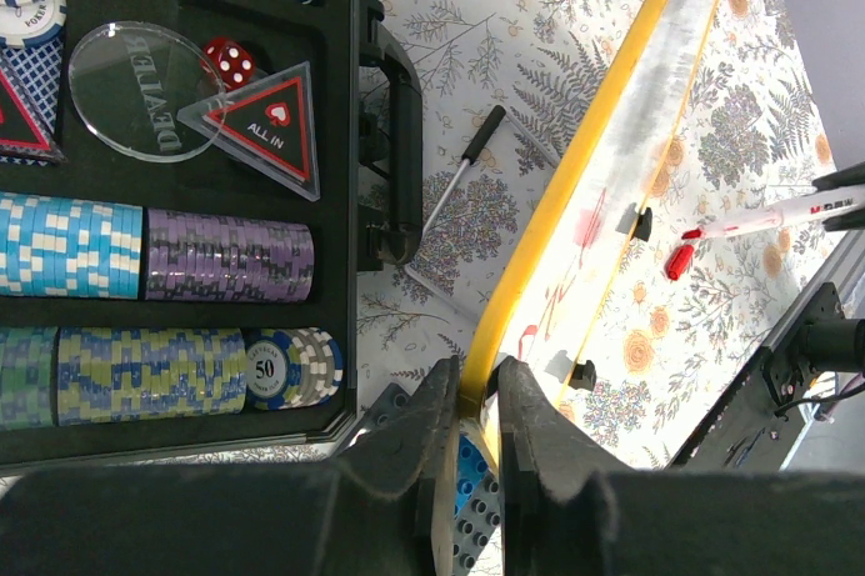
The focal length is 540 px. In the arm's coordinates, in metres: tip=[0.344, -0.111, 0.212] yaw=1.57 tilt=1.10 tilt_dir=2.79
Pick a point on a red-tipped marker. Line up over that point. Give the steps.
Red-tipped marker: pixel (679, 261)
Where the gripper would land: (328, 370)
Error right in the picture ≈ 0.350 m
Error up in the picture ≈ 0.103 m
Picture right, in the arm's axes = (cos(yaw), sin(yaw)) = (cos(1.57), sin(1.57)) = (0.001, 1.000)
Picture up, in the arm's axes = (-sin(yaw), cos(yaw)) = (-1.000, 0.001)
Move = error right * picture right + error up * picture up = 0.350 * (0.001, 1.000) + 0.103 * (-1.000, 0.001) = (-0.103, 0.350) m
New position = tip + move = (0.344, -0.111) + (-0.103, 0.350) = (0.241, 0.239) m
Distance to move = sqrt((-0.103)^2 + 0.350^2) = 0.365 m
Already lined up (within 0.02 m)? 0.365 >= 0.02, so no
